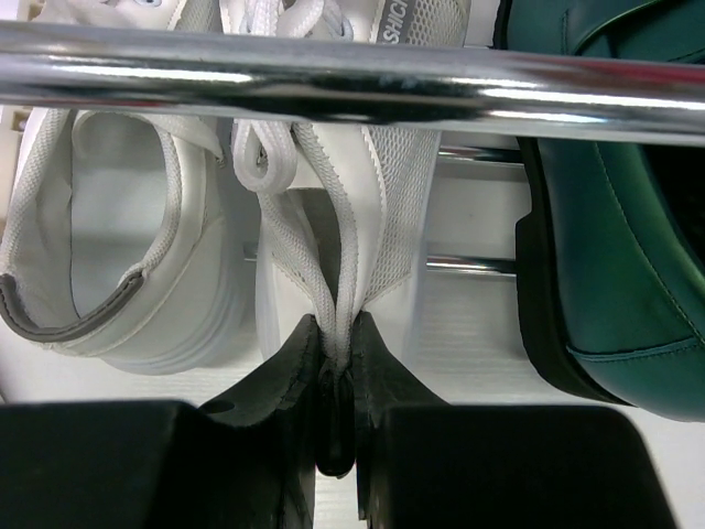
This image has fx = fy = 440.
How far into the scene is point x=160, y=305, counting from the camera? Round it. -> The depth is 14 cm.
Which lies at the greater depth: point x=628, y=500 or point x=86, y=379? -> Point x=86, y=379 lies farther out.
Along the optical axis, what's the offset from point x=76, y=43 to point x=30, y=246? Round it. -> Looks like 8 cm.
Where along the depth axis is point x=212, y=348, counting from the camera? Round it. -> About 19 cm from the camera.
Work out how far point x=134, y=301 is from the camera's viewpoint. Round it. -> Roughly 13 cm.
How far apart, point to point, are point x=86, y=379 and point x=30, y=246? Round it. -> It's about 12 cm.
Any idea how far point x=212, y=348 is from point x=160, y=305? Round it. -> That's roughly 5 cm.
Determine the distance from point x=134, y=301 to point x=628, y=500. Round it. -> 13 cm or so.
